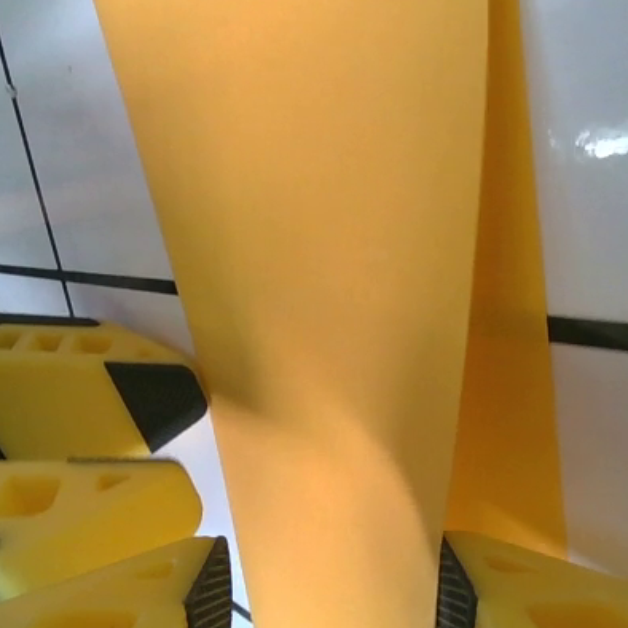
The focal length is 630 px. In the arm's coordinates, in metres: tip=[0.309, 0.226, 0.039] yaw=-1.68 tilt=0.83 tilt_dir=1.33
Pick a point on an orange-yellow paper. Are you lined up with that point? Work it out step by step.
Orange-yellow paper: at (303, 83)
Spot straight below the gripper: (437, 492)
Gap right in the image ≈ -0.029 m
Gap up in the image ≈ 0.067 m
Image right, in the arm's axes = (cos(yaw), sin(yaw)) = (cos(-1.68), sin(-1.68)) = (-0.109, -0.994)
Image up, in the arm's axes = (-sin(yaw), cos(yaw)) = (0.994, -0.109)
Move = gap right * image right + gap up * image up = -0.029 * (-0.109, -0.994) + 0.067 * (0.994, -0.109) = (0.070, 0.022) m
Goal = tip + move = (0.309, 0.226) + (0.070, 0.022) = (0.379, 0.248) m
Length of the move = sqrt(0.070^2 + 0.022^2) = 0.073 m
Lined up (within 0.02 m)? 0.073 >= 0.02, so no
